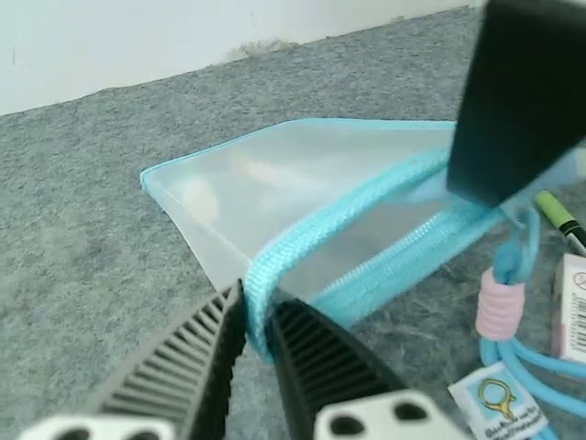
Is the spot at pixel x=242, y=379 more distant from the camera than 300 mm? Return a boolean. false
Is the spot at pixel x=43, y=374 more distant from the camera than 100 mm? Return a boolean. true
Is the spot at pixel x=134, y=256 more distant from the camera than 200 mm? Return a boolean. true
